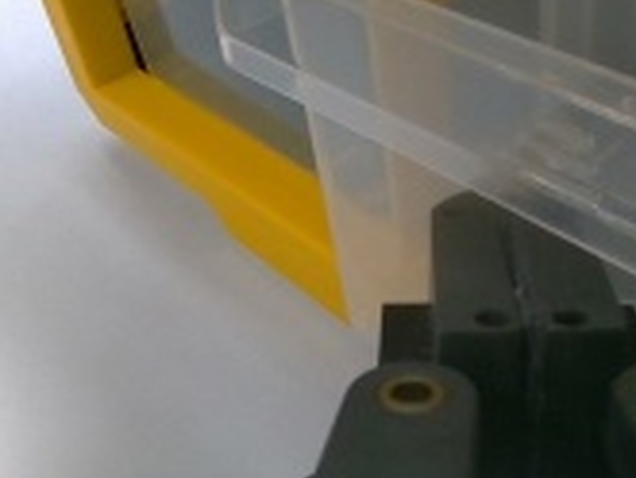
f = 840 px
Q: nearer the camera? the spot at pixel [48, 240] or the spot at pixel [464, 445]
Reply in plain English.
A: The spot at pixel [464, 445] is nearer.
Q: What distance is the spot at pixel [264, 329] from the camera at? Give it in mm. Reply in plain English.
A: 208 mm.
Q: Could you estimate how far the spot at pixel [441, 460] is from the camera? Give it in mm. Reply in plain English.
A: 63 mm or so.
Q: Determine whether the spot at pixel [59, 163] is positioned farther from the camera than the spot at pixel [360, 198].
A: Yes.
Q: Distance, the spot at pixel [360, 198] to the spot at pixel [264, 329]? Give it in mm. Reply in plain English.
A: ~80 mm
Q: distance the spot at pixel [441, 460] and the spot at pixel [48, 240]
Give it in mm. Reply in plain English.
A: The distance is about 202 mm.
